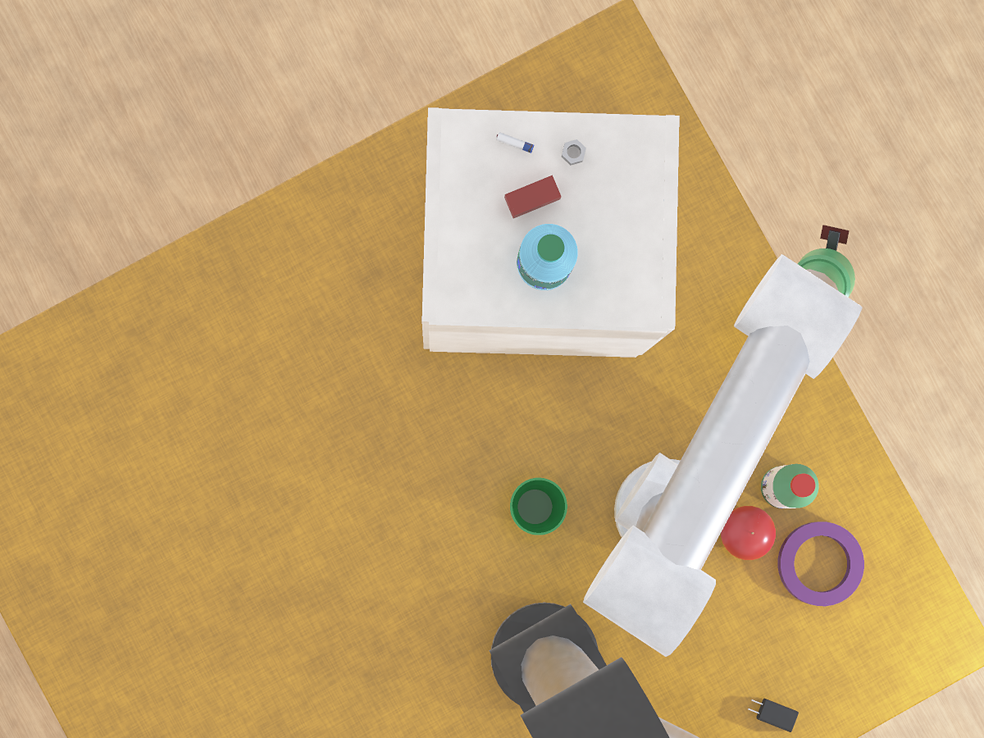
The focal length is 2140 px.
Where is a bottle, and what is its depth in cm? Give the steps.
Position in the image: (547, 257)
Opposite edges: (521, 244), (571, 269)
Size in the image = sqrt((571 - 521)^2 + (269 - 244)^2) = 56 px
Physical size ≈ 6.2 cm
Depth = focal length * physical size / size in the image = 2140 * 6.2 / 56 = 236.9 cm
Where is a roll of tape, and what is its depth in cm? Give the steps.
Position in the image: (851, 558)
Opposite edges: (777, 563), (863, 563)
Size in the image = 863 - 777 = 86 px
Physical size ≈ 11.6 cm
Depth = focal length * physical size / size in the image = 2140 * 11.6 / 86 = 288.7 cm
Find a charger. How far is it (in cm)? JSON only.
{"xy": [776, 714], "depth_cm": 284.8}
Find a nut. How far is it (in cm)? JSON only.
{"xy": [573, 144], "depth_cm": 249.8}
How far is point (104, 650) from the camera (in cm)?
285.4
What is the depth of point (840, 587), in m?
2.86
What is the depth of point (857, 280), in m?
3.67
